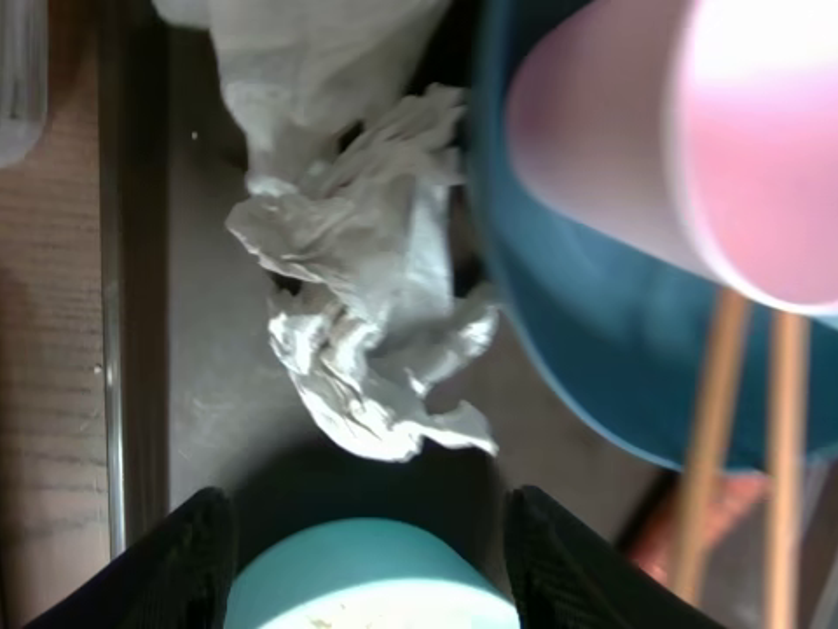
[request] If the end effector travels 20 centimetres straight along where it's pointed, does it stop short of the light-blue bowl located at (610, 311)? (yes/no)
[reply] no
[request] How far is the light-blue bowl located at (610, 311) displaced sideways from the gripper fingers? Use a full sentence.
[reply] Measured left/right from the fingertips, the light-blue bowl located at (610, 311) sits 8.5 centimetres to the right.
